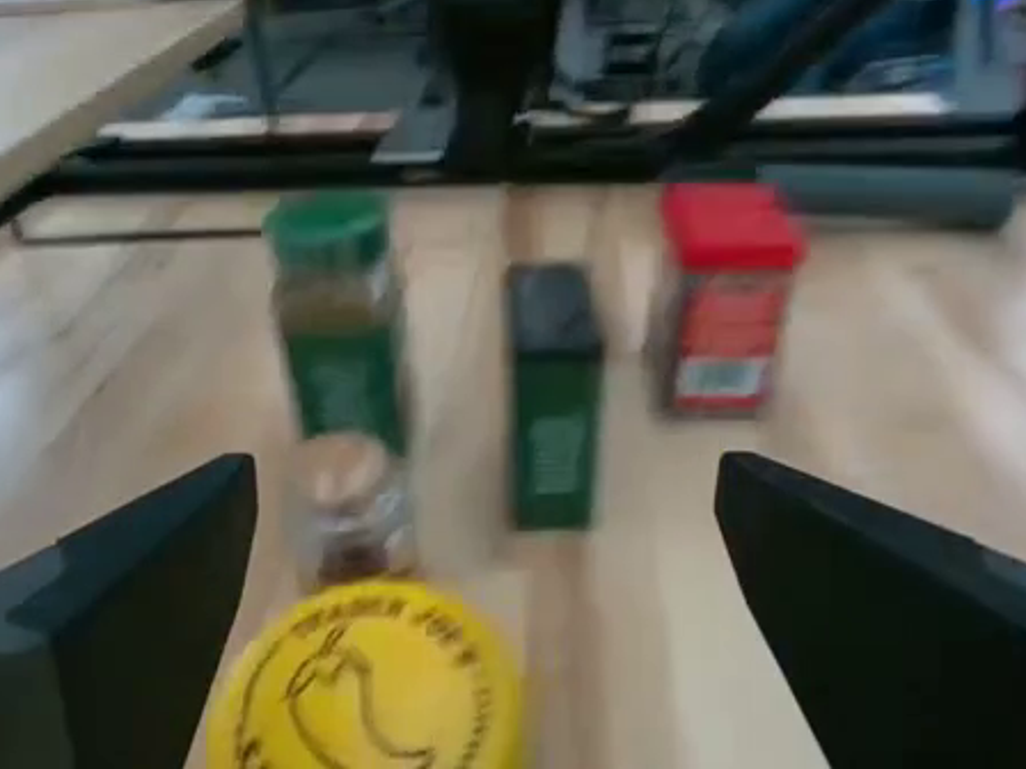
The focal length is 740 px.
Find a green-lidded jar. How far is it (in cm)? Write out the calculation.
Pixel: (326, 230)
Opposite edges: (279, 333), (404, 318)
Size in pixels = sqrt((404 - 279)**2 + (333 - 318)**2) = 126 px
True size ~ 4.5 cm
Depth = focal length * true size / size in pixels = 740 * 4.5 / 126 = 26.4 cm
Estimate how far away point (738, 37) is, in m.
2.33
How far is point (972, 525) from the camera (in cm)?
25.8
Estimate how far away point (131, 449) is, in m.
0.33
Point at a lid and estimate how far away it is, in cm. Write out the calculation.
Pixel: (372, 685)
Opposite edges: (230, 675), (516, 675)
Size in pixels = 516 - 230 = 286 px
True size ~ 4.3 cm
Depth = focal length * true size / size in pixels = 740 * 4.3 / 286 = 11.1 cm
